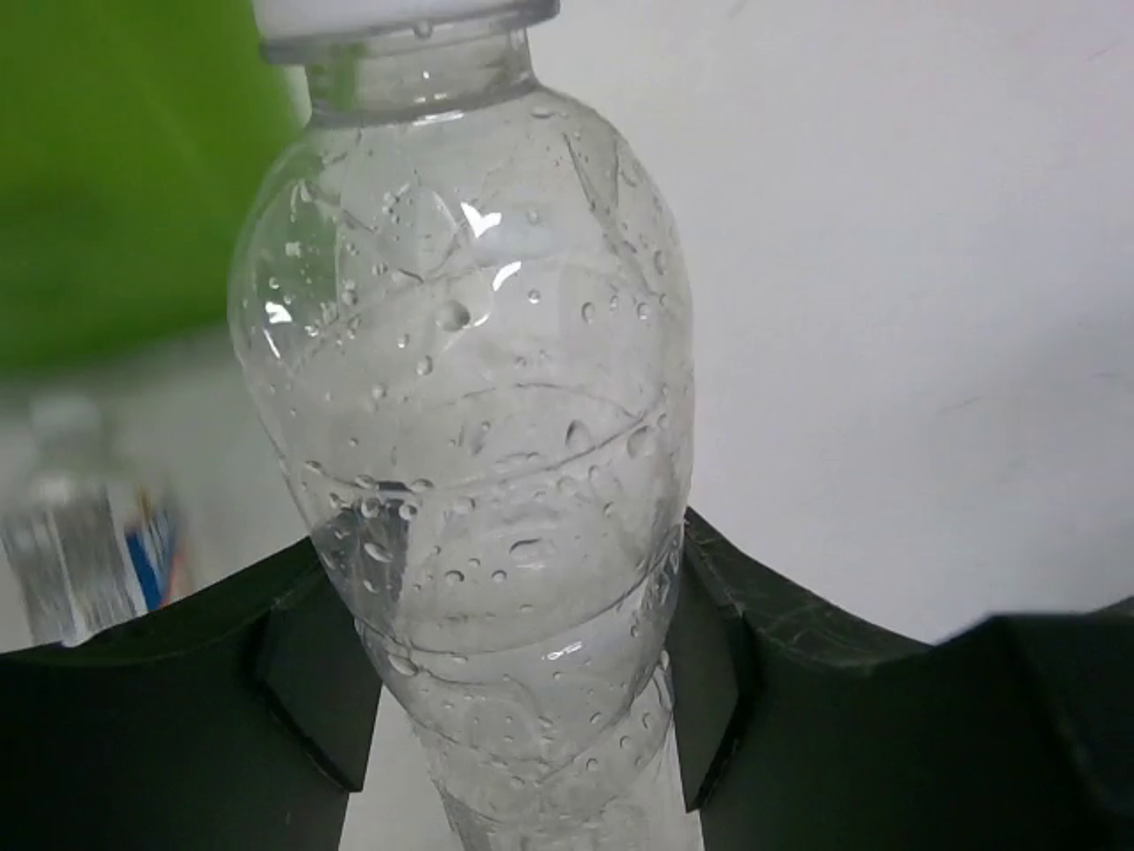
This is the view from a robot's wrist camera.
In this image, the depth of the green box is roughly 22cm.
